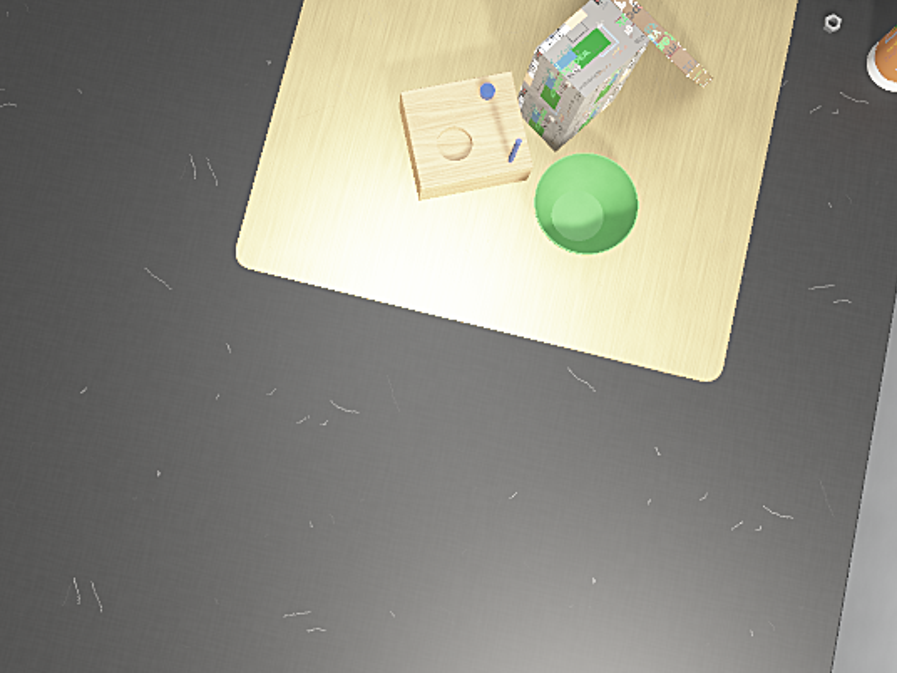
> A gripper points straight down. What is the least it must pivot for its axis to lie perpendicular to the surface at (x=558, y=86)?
90°
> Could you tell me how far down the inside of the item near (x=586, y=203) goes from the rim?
4.0 cm
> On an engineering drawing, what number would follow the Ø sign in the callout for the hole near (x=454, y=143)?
3.0 cm
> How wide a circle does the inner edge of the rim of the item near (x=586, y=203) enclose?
8.4 cm
